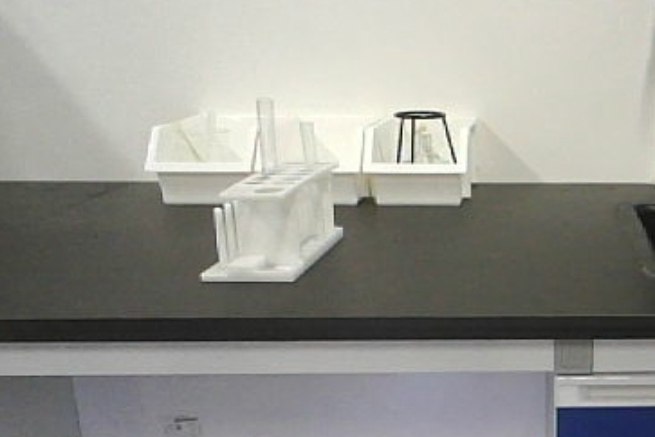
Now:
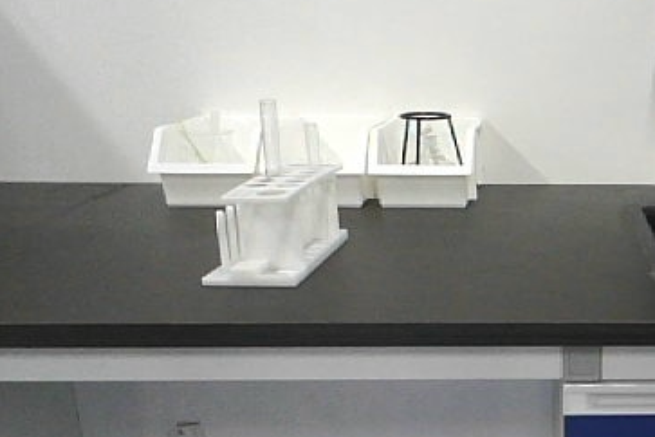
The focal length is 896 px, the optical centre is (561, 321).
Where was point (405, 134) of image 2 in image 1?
[399, 133]
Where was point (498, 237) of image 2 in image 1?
[492, 234]
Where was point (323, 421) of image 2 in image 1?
[320, 416]
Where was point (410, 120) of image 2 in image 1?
[405, 119]
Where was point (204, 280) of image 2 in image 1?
[203, 276]
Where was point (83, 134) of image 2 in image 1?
[81, 133]
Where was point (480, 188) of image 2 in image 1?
[475, 186]
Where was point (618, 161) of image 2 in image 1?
[610, 159]
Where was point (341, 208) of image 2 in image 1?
[337, 206]
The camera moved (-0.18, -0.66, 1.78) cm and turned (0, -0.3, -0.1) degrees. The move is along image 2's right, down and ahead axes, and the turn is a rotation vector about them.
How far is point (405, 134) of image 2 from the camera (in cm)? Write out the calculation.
Same point in image 1: (399, 133)
Lens distortion: small
With the camera's turn undone = (399, 133) rotated by (0, 0.3, 0.1) degrees = (404, 133)
Parallax in x = 404 - 405 = -1 px, too small to triangulate
Depth ≈ 147.8 cm
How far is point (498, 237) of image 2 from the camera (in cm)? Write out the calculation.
Same point in image 1: (492, 234)
Lens distortion: small
With the camera's turn undone = (492, 234) rotated by (0, 0.3, 0.1) degrees = (497, 234)
Parallax in y = 234 - 237 = -3 px, too small to triangulate
Depth ≈ 117.6 cm
